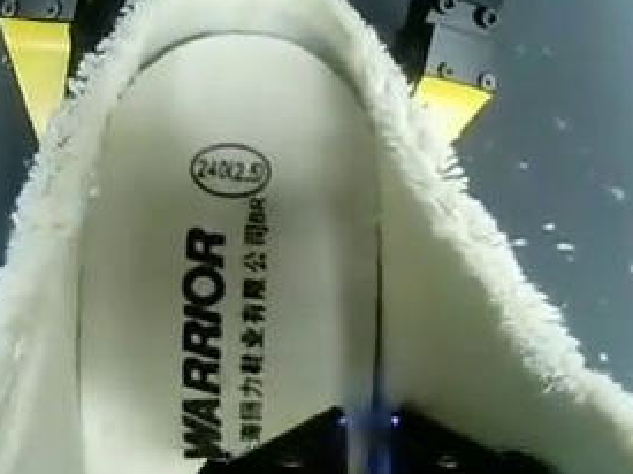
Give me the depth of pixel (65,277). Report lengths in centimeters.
8

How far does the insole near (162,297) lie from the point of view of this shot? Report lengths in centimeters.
10

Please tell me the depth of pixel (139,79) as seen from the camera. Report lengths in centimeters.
10

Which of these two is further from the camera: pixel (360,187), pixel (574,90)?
pixel (574,90)

